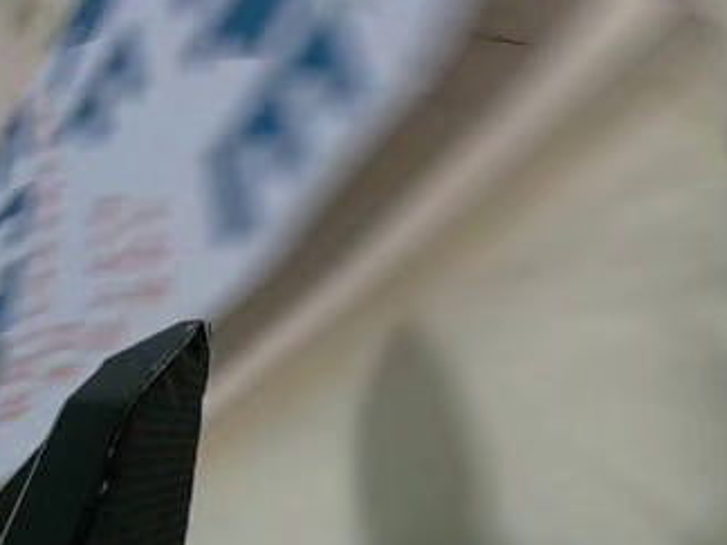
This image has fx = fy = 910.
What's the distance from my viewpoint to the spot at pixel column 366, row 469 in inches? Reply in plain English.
Somewhere near 6 inches.
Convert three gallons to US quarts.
12 quarts
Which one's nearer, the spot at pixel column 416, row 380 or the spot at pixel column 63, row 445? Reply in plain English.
The closer one is the spot at pixel column 63, row 445.
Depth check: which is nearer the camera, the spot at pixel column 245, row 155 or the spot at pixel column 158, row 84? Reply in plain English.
Closer: the spot at pixel column 245, row 155
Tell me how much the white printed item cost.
The photo can't show its price.
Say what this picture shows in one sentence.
A blurry close-up shows a dark gripper finger near a white printed item with blue and pale red markings, beside a pale surface.
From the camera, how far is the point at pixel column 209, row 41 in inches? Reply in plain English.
Maybe 6 inches.
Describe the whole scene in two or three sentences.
A dark, pointed gripper finger enters from the lower left, in sharper focus than what lies behind it. Behind it is a blurred white item printed with blue shapes and reddish lines, with a brownish band along its edge. The right side is a plain, pale surface with a soft grey shadow on it.
